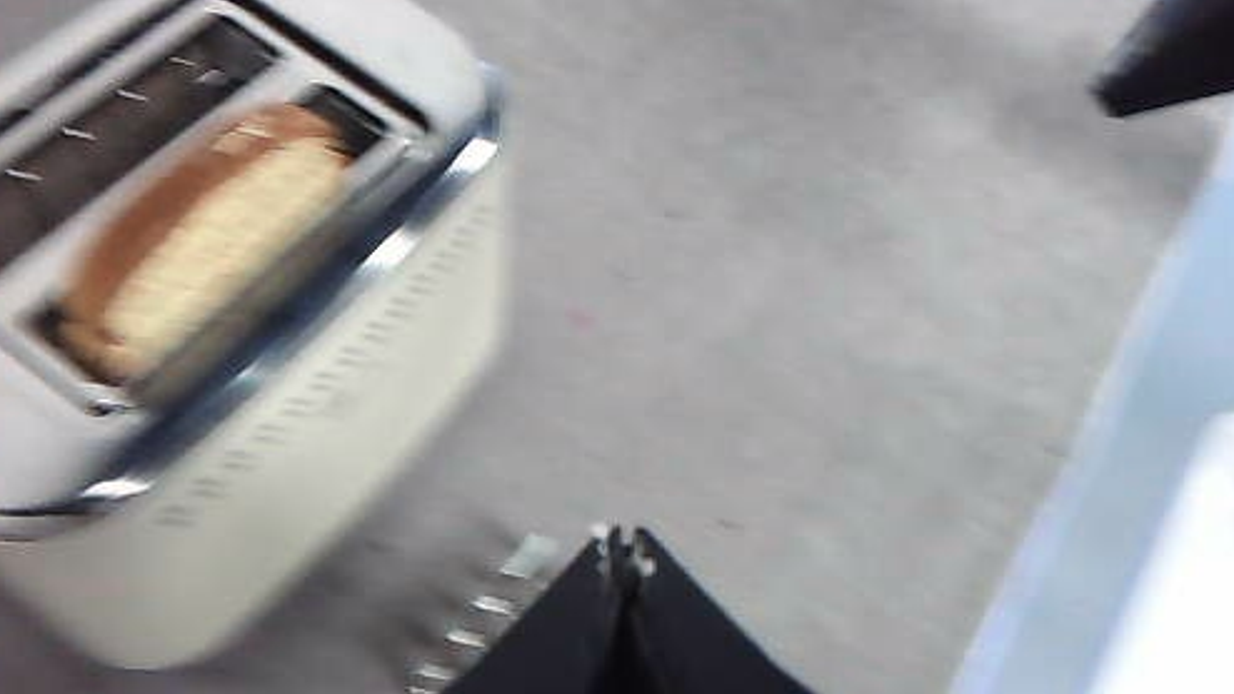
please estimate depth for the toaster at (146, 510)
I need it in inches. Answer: 14.2
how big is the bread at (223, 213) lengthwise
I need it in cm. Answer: 11.0
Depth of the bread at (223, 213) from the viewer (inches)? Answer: 13.7
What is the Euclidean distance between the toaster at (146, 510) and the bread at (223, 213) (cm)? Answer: 9.8
